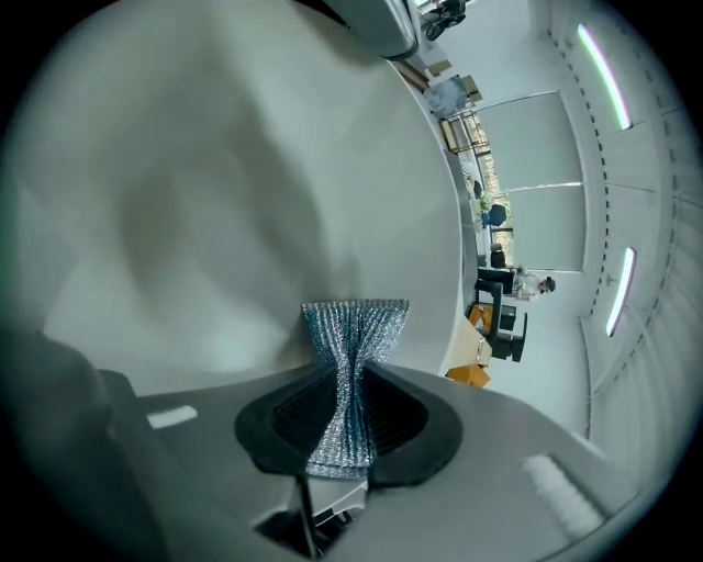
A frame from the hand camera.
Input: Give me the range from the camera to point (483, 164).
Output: Close to 243.7 cm.
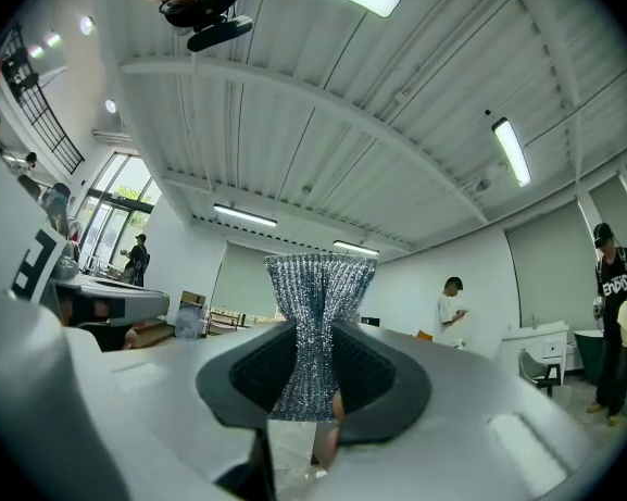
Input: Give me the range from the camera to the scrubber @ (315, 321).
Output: Close to 9.9 cm.
